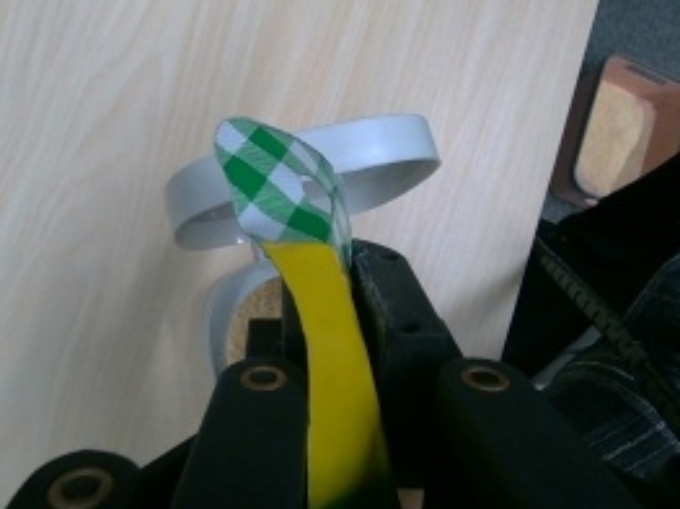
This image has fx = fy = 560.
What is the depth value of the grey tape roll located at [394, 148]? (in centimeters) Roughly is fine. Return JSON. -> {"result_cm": 13}
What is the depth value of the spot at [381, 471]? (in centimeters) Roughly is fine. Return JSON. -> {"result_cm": 7}
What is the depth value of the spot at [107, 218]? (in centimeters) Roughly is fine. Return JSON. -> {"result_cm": 28}
